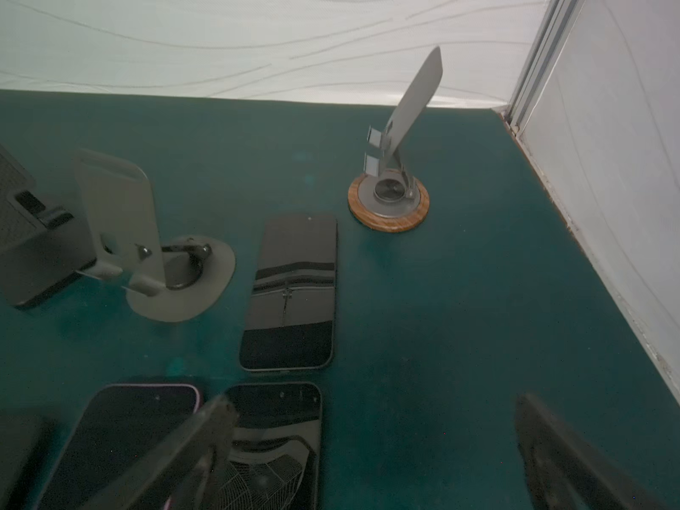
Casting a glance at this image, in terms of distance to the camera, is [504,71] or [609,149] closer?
[609,149]

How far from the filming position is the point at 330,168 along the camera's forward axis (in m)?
0.362

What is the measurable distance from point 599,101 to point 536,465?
1.382 ft

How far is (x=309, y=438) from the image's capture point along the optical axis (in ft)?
0.640

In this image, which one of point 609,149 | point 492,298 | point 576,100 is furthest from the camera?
point 576,100

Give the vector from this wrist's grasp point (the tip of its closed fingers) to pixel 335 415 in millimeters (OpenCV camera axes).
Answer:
(-11, 58, 112)

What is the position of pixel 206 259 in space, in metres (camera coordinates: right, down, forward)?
(-0.122, 0.003, 0.284)

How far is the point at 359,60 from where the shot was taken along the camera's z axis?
1.399ft

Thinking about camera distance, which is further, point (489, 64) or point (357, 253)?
point (489, 64)

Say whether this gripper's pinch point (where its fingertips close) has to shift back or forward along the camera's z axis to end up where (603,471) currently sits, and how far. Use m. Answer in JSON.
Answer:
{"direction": "back", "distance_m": 0.037}

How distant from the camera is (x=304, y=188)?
1.117 feet

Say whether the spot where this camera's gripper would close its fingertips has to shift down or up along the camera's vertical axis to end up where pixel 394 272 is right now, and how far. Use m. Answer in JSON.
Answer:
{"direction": "up", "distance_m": 0.033}

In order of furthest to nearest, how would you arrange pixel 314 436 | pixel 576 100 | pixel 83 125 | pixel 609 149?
pixel 83 125 > pixel 576 100 > pixel 609 149 > pixel 314 436

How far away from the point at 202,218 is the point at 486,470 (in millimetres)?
321

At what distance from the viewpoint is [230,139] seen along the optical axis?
39.5 centimetres

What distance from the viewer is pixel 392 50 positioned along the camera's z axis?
41.4cm

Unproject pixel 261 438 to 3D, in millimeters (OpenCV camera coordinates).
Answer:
(-50, 112, 197)

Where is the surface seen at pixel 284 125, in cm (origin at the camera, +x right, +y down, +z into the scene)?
(-7.6, -17.5, 41.7)

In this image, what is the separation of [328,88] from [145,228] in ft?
1.192

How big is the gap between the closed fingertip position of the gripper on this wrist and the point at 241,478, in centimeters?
13.8

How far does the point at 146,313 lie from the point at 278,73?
0.366m

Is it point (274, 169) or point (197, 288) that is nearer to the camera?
point (197, 288)

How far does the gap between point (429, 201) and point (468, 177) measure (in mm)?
80

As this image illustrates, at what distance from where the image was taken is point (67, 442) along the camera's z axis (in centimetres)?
20.2

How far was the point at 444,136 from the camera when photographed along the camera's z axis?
40.0 cm

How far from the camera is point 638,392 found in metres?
0.204

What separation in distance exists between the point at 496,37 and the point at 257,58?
13.98 inches
